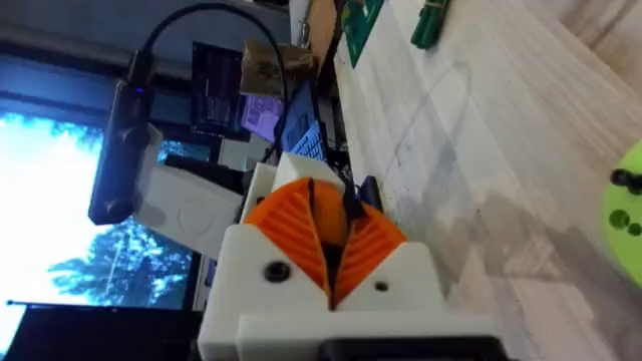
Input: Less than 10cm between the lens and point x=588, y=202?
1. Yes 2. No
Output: 2
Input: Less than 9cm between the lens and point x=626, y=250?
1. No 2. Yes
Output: 1
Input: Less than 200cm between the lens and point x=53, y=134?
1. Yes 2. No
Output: 2
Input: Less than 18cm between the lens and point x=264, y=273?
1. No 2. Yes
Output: 2
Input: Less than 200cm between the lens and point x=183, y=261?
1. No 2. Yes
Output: 1
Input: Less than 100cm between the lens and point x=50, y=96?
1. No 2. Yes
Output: 1
